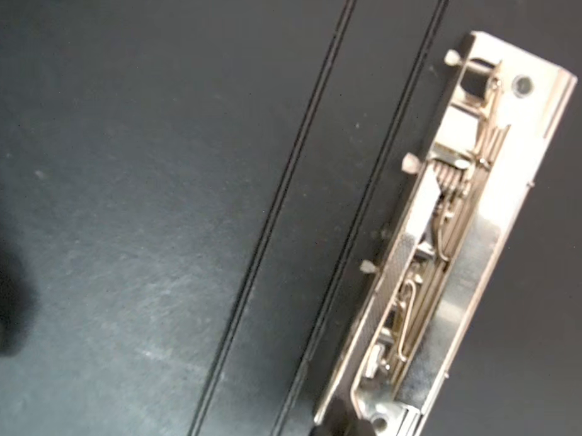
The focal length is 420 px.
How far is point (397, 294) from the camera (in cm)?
10.3
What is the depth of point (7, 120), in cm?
9.7
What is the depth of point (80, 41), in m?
0.095
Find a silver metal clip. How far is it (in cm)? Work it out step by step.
Position in the image: (478, 168)
Edges: (395, 227), (493, 268)
Apparent size = √((493 − 395)² + (268 − 227)²) = 106 px
True size ≈ 2.6 cm
Distance from the camera = focal length × true size / apparent size = 420 × 2.6 / 106 = 10.3 cm
